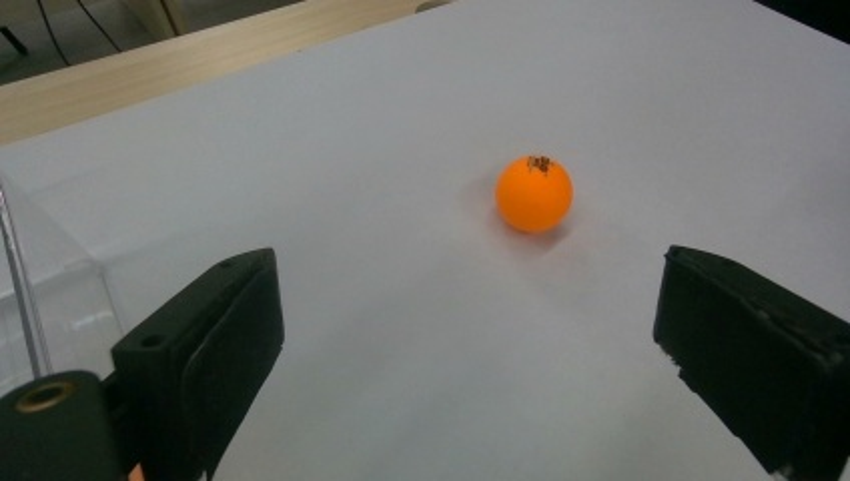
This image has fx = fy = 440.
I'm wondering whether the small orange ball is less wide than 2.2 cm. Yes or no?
No

